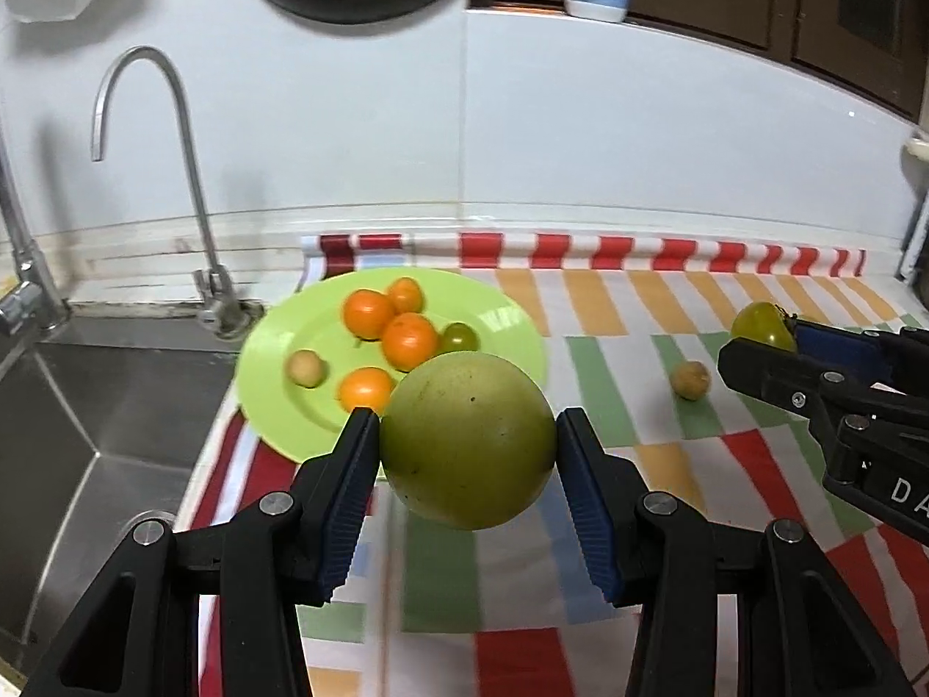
Width-wise, the large green fruit at (x=465, y=438) comes in at 45 millimeters.
Measured from the camera, the green plate at (x=298, y=421) is 262 millimeters away.
In this image, the depth of the large green fruit at (x=465, y=438) is roughly 100 millimeters.
